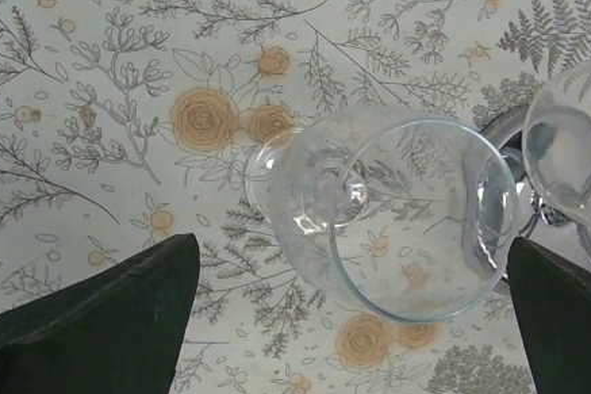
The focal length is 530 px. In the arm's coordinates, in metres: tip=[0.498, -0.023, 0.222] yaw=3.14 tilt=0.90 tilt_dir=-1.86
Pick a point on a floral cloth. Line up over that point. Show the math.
Floral cloth: at (150, 12)
Where the gripper would land: (251, 207)
Error right in the picture ~ -0.059 m
Error up in the picture ~ 0.115 m
Picture right, in the arm's axes = (cos(yaw), sin(yaw)) = (cos(3.14), sin(3.14)) = (-1.000, 0.002)
Picture up, in the arm's axes = (-sin(yaw), cos(yaw)) = (-0.002, -1.000)
Move = error right * picture right + error up * picture up = -0.059 * (-1.000, 0.002) + 0.115 * (-0.002, -1.000) = (0.059, -0.115) m
Goal = tip + move = (0.498, -0.023) + (0.059, -0.115) = (0.557, -0.138) m
Length of the move = sqrt(0.059**2 + (-0.115)**2) = 0.129 m
Lined up before moving (within 0.02 m)? 0.129 >= 0.02, so no
